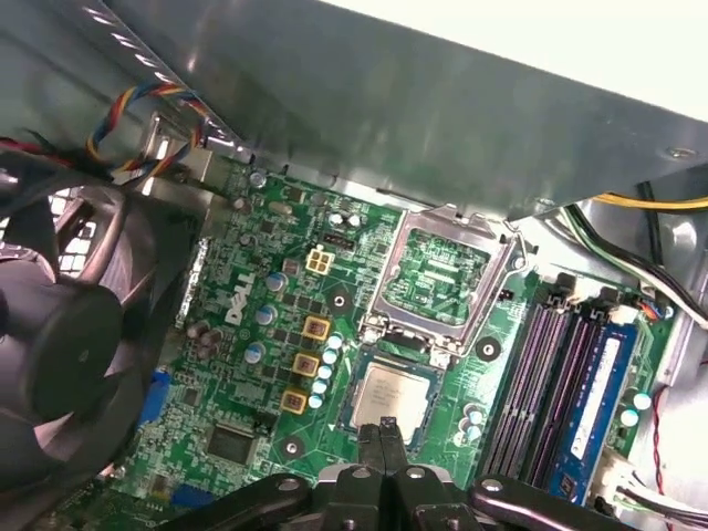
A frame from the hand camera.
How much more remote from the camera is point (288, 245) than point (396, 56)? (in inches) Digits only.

5.2

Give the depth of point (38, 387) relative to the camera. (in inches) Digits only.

4.1

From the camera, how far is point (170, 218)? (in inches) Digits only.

5.7

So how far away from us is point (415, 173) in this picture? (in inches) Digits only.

6.4

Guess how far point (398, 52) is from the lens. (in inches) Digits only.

3.1

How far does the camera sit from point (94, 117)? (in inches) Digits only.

5.4

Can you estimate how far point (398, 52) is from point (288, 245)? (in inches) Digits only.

5.6

